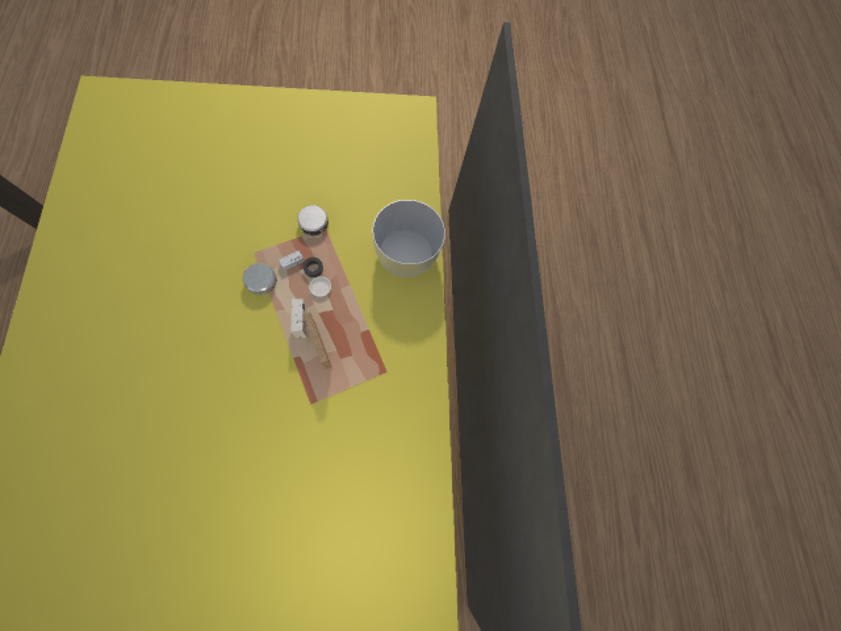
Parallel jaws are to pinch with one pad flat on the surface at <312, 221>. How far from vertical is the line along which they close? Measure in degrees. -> 1
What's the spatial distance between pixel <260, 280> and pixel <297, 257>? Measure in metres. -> 0.119
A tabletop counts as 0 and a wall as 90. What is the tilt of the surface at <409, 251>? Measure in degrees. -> 0
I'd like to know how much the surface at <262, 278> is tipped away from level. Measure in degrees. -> 0
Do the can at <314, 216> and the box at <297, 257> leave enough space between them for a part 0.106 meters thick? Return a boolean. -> False
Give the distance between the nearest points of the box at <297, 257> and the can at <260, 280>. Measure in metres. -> 0.025
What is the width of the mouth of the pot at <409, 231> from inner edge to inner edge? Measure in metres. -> 0.189
